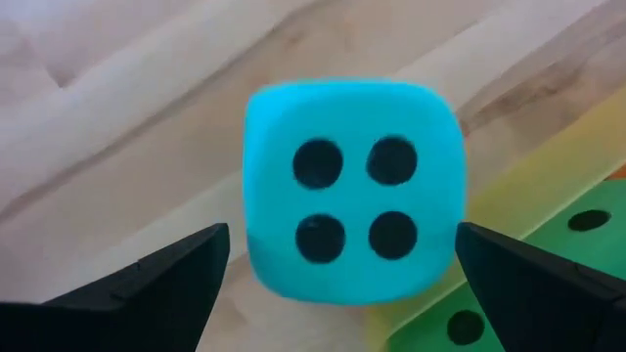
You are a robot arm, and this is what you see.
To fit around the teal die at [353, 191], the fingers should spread 2.9 inches.
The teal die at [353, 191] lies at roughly 4.1 inches from the camera.
